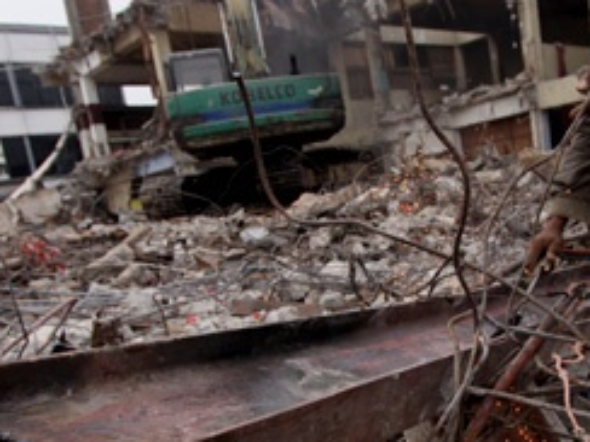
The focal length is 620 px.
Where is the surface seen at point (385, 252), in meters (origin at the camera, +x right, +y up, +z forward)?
(0.73, -0.25, 4.86)

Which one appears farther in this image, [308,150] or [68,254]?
[308,150]

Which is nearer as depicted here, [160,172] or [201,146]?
[201,146]

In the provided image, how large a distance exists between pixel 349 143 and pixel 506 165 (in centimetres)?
592

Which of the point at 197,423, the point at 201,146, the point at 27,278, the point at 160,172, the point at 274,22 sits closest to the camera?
the point at 197,423

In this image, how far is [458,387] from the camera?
1.11 meters

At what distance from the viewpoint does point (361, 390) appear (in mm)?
1013

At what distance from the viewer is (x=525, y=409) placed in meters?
1.17

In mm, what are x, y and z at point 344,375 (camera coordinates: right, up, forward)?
(119, -369, 1456)

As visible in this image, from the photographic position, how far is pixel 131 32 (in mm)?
18301

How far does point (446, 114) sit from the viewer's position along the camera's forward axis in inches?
513

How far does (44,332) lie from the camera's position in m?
3.32

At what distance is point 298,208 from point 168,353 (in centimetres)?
710

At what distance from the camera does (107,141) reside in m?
20.9

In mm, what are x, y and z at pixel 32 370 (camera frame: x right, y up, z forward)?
(-485, -299, 1328)

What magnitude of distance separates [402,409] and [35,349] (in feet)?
7.65

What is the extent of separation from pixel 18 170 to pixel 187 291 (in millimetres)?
31724

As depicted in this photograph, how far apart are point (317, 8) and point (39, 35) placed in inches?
945

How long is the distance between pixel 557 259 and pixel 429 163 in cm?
882

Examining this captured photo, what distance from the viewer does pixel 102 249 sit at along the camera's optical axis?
7624mm

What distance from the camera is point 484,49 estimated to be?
1980 centimetres

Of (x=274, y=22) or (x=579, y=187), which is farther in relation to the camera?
(x=274, y=22)

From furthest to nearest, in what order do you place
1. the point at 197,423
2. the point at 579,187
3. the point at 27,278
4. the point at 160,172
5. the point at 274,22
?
the point at 274,22
the point at 160,172
the point at 27,278
the point at 579,187
the point at 197,423
